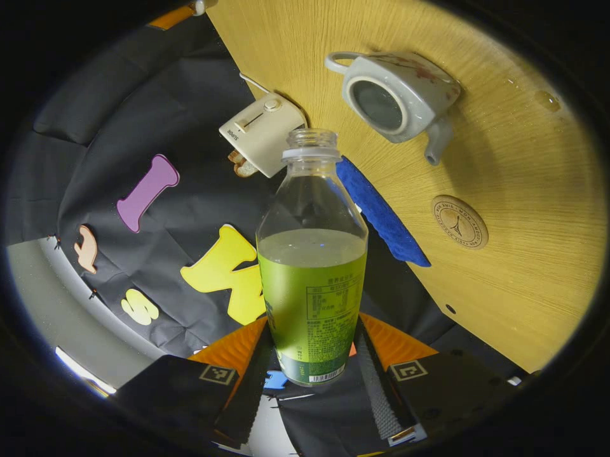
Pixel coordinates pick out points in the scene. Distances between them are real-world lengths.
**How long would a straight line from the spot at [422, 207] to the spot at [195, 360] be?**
around 16.4 inches

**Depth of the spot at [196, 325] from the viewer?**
around 24.5 inches

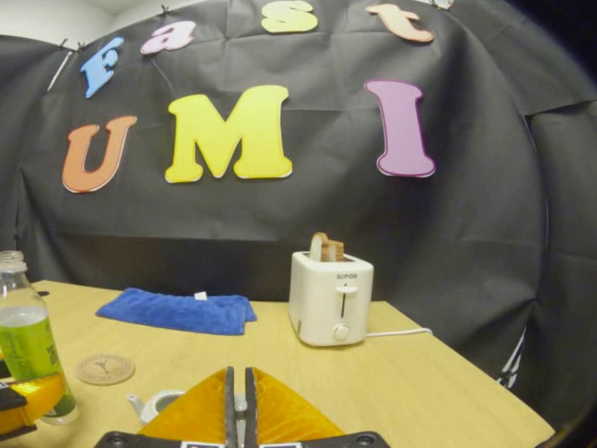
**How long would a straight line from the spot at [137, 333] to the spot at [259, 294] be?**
around 14.6 inches

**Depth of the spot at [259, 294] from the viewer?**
around 29.2 inches

